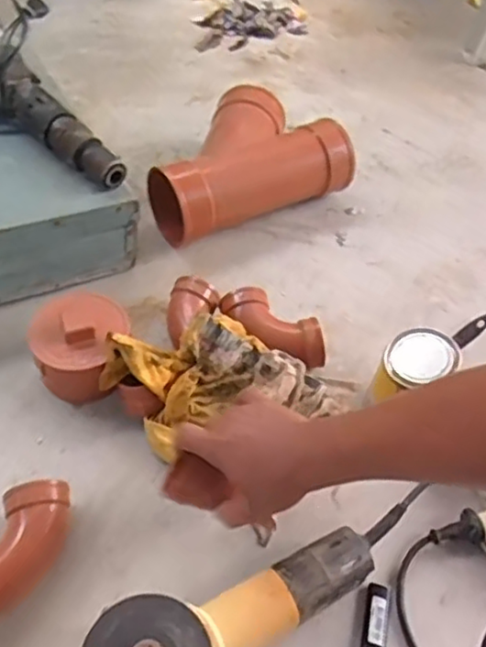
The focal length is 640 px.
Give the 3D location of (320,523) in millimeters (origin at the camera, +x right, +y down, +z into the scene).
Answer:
(80, 206, 672)

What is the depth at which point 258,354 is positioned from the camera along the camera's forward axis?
755mm

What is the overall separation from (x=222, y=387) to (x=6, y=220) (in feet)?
1.059

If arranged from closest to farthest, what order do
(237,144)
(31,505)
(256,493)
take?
(256,493), (31,505), (237,144)

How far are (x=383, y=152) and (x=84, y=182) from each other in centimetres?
57.1

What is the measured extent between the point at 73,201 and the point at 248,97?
1.210 feet

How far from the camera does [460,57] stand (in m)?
1.369

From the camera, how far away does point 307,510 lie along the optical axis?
67.6cm

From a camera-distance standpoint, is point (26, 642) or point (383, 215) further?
point (383, 215)

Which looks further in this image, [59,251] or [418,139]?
[418,139]

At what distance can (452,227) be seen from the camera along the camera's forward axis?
3.322ft

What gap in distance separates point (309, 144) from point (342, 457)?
1.888 ft

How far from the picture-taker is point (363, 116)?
119.3 centimetres

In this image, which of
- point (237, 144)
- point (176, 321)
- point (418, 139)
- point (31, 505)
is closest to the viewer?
point (31, 505)

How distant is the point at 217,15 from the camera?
1364 mm

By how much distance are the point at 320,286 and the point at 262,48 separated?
680mm

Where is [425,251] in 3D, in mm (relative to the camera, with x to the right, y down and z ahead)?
(275, -109, 977)

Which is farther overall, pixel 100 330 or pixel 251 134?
pixel 251 134

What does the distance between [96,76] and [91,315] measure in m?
0.644

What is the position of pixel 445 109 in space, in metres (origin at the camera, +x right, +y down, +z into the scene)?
(0.393, -0.417, 1.250)

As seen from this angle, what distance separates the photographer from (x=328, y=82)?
4.161 feet

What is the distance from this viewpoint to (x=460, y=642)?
2.015 feet

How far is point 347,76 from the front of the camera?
127.8 centimetres
